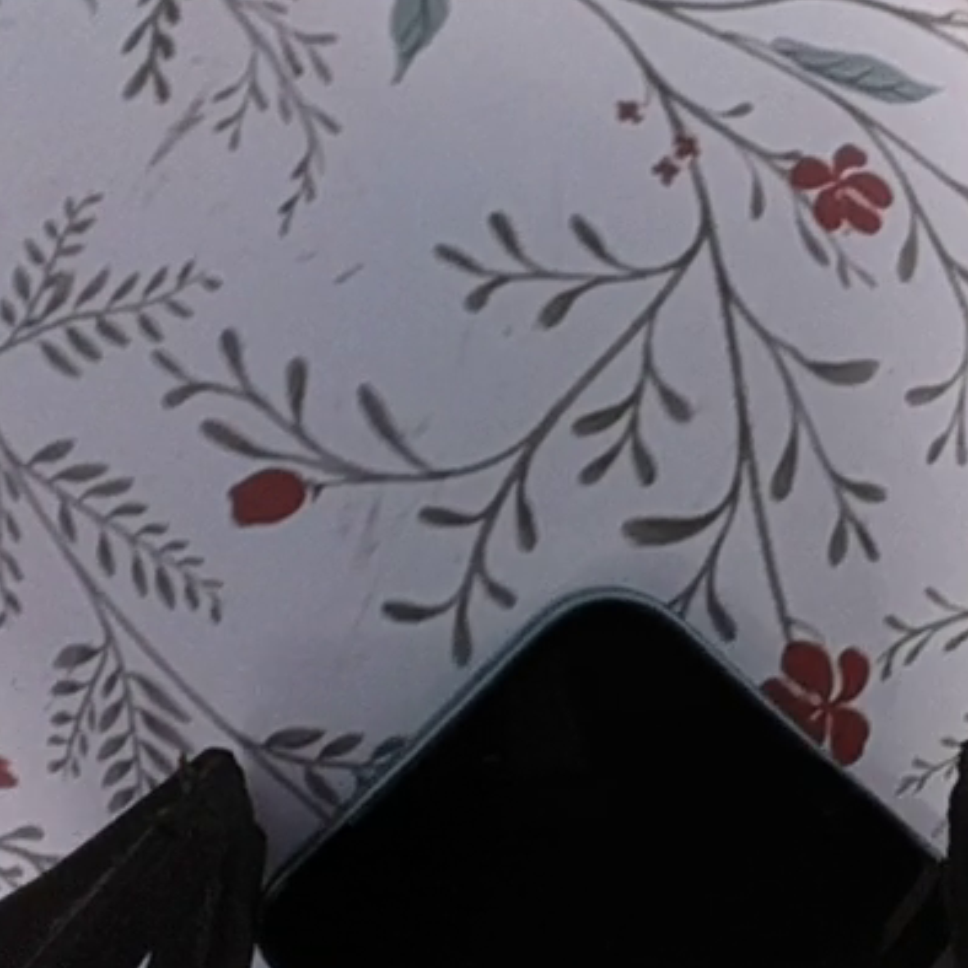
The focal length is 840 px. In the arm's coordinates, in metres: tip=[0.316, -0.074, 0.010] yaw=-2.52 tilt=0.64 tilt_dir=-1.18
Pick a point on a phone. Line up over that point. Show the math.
Phone: pixel (608, 777)
Spot straight below the gripper: (597, 799)
Error right in the picture ≈ 0.001 m
Error up in the picture ≈ 0.003 m
Picture right, in the arm's axes = (cos(yaw), sin(yaw)) = (cos(-2.52), sin(-2.52)) = (-0.813, -0.582)
Picture up, in the arm's axes = (-sin(yaw), cos(yaw)) = (0.582, -0.813)
Move = error right * picture right + error up * picture up = 0.001 * (-0.813, -0.582) + 0.003 * (0.582, -0.813) = (0.001, -0.003) m
Goal = tip + move = (0.316, -0.074) + (0.001, -0.003) = (0.317, -0.077) m
Distance to move = sqrt(0.001^2 + (-0.003)^2) = 0.003 m
Lined up already (within 0.02 m)? 0.003 < 0.02, so yes
